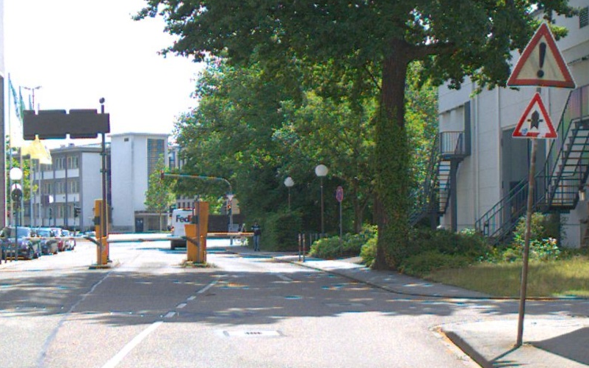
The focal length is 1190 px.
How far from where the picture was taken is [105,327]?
17232 millimetres

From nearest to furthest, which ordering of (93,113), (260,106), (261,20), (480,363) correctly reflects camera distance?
(480,363) < (261,20) < (93,113) < (260,106)

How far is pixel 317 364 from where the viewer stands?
1282 centimetres

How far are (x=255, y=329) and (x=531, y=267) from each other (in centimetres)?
1437

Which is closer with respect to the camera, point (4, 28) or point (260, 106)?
point (4, 28)

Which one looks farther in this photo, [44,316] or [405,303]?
[405,303]

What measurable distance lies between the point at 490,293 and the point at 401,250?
9.52 meters

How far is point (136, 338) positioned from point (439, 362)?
433 centimetres

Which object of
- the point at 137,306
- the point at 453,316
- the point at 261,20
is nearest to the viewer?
the point at 453,316

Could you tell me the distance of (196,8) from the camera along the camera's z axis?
33.2 metres

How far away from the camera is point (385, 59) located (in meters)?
34.6

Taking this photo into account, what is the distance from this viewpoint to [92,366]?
12.4 metres

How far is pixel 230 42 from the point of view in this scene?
93.8ft

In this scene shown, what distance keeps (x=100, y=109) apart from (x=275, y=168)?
32.3 m

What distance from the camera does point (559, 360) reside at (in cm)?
1237

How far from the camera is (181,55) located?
32816 mm

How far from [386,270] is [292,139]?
31450 millimetres

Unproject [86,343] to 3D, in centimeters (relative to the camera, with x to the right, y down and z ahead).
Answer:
(-268, 195, 1509)

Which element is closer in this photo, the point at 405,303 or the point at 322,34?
the point at 405,303

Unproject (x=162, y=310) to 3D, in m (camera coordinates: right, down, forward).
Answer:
(-2.31, 2.11, 20.60)

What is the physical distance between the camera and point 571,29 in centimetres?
4074

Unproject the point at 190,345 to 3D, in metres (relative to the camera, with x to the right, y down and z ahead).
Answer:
(-1.30, 1.93, 14.75)

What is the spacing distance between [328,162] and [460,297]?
31778 mm
